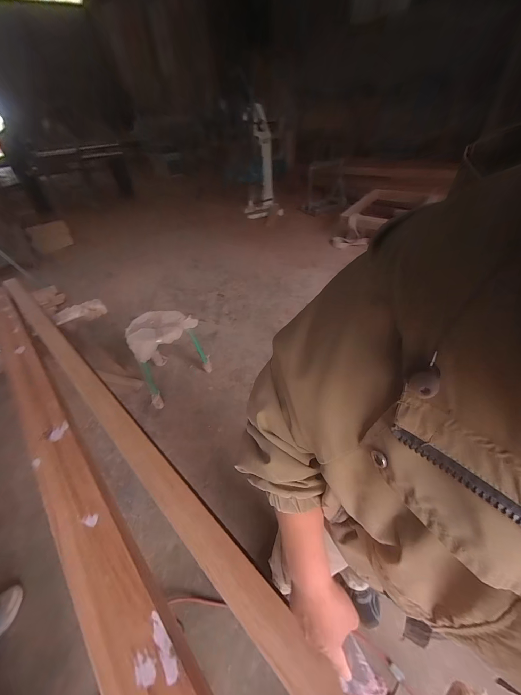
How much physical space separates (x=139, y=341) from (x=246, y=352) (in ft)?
2.521

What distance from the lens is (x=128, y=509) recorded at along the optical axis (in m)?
1.117

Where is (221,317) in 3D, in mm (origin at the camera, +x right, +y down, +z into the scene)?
(-339, -252, 2237)

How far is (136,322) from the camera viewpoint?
1.429 metres

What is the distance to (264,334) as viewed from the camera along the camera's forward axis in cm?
200.6

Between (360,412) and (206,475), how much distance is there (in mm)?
1231

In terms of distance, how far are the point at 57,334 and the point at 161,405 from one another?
66.6 centimetres

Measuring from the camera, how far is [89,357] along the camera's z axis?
1.393 metres

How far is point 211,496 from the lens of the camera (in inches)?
44.81

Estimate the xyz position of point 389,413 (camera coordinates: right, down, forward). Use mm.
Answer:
(74, 38, 150)

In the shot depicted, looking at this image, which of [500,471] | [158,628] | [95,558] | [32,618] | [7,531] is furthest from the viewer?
[7,531]

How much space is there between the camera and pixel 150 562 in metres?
0.956

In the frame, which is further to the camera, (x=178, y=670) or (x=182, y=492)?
(x=182, y=492)

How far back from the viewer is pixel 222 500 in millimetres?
1127

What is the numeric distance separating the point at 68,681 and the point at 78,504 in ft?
2.729

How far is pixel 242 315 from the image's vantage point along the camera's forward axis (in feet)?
7.343

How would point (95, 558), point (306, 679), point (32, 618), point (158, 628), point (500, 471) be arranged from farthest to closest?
1. point (32, 618)
2. point (95, 558)
3. point (158, 628)
4. point (306, 679)
5. point (500, 471)

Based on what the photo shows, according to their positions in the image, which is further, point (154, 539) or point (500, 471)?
point (154, 539)

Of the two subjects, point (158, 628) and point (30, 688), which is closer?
point (158, 628)

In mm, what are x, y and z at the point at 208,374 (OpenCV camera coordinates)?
(-344, 183, 1695)

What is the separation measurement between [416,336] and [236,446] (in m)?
1.348

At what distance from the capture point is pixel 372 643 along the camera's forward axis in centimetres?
76.8

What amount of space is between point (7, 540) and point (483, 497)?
5.441 feet
